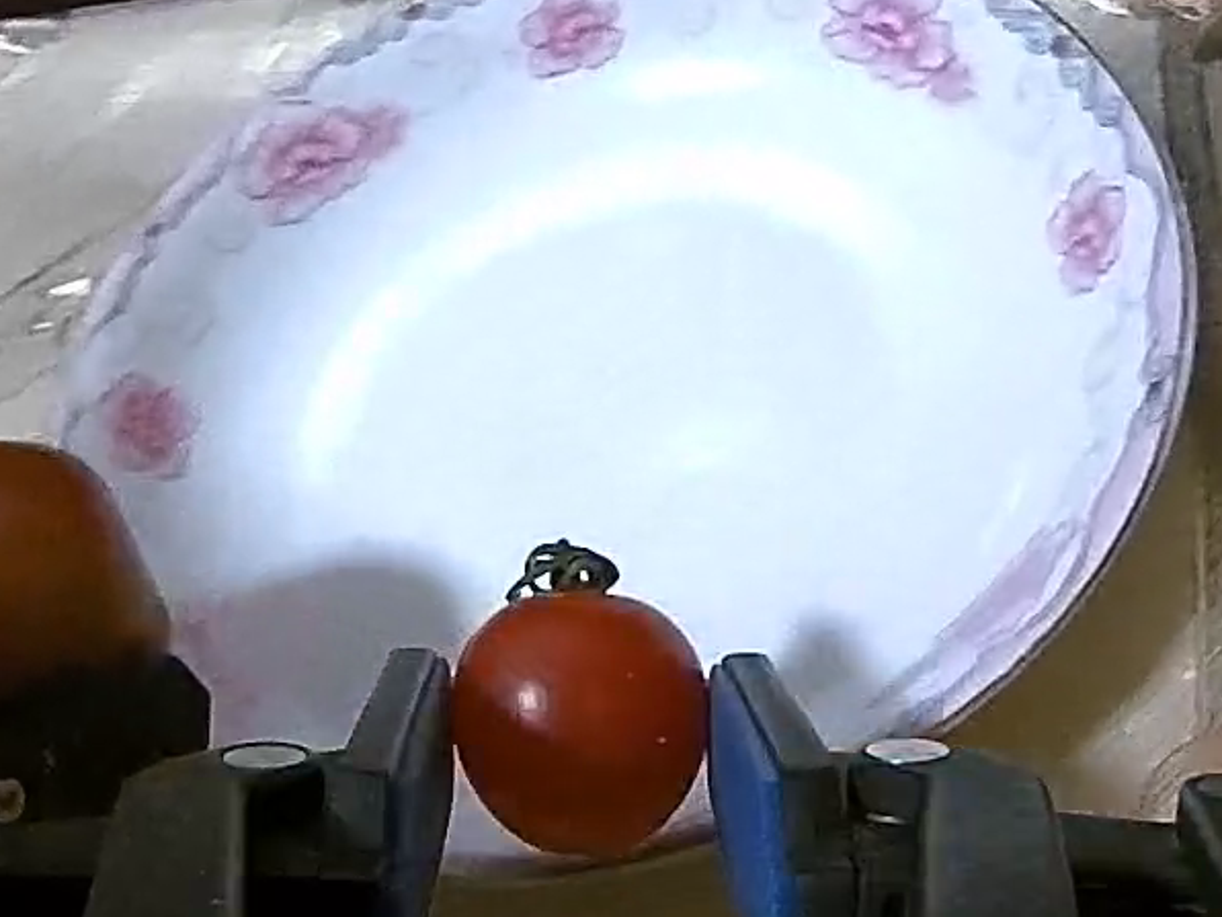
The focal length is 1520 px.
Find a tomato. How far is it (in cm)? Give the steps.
Pixel: (579, 721)
Endpoints: (502, 825), (655, 609)
Size in the image = √((655 − 502)² + (825 − 609)²) = 265 px
Actual size ≈ 2.5 cm
Distance from the camera = focal length × actual size ÷ size in the image = 1520 × 2.5 ÷ 265 = 14.3 cm
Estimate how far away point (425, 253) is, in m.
0.278
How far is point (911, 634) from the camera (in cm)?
19.5
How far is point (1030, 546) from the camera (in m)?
0.189
